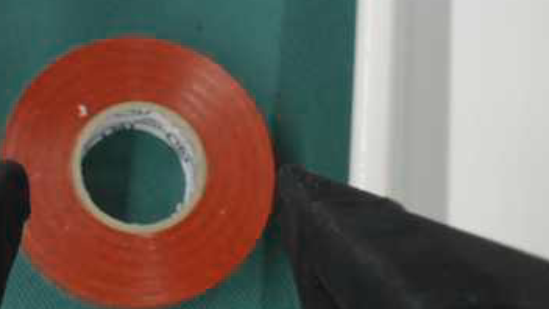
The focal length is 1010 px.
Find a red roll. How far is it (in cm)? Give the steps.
Position in the image: (142, 264)
Endpoints: (110, 40), (174, 305)
Span in pixels = sqrt((174 - 110)^2 + (305 - 40)^2) = 273 px
Actual span ≈ 7.5 cm
Distance from the camera = focal length * actual span / span in pixels = 1010 * 7.5 / 273 = 27.7 cm
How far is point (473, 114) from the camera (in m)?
0.310
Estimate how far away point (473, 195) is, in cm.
30.3
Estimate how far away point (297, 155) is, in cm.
30.0
